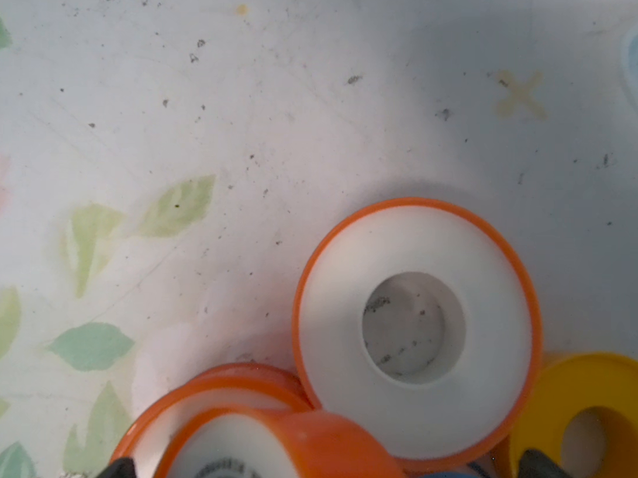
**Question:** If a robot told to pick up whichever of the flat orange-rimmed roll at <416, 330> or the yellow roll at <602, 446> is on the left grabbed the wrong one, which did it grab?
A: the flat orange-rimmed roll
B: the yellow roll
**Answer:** B

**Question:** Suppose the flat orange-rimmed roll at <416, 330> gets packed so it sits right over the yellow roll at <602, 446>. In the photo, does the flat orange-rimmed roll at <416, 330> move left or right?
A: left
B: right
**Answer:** B

